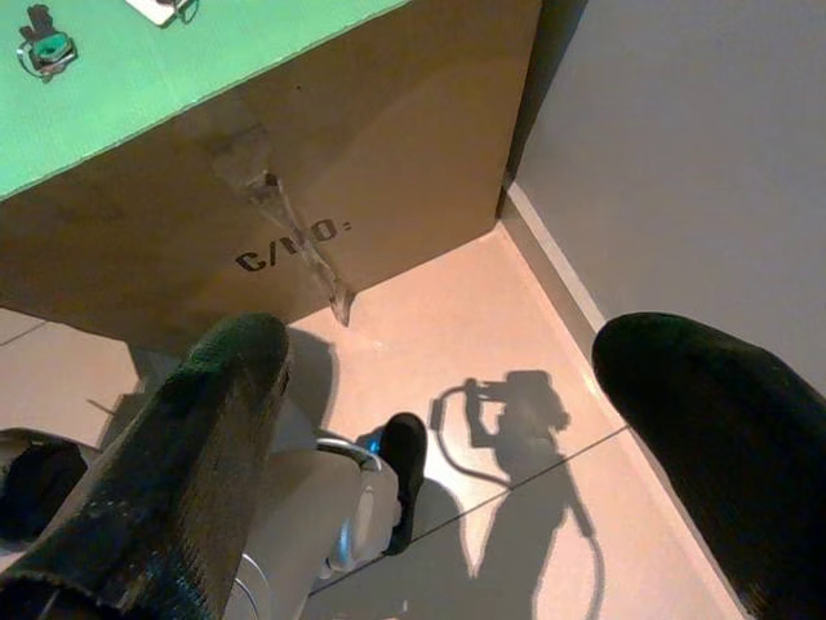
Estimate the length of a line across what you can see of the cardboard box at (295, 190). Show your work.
True size ≈ 46.2 cm
Opposite edges: (37, 315), (523, 81)
Size in the image = sqrt((523 - 37)^2 + (315 - 81)^2) = 539 px
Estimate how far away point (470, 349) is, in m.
0.728
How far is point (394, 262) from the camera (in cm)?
71.3
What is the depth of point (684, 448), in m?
0.081
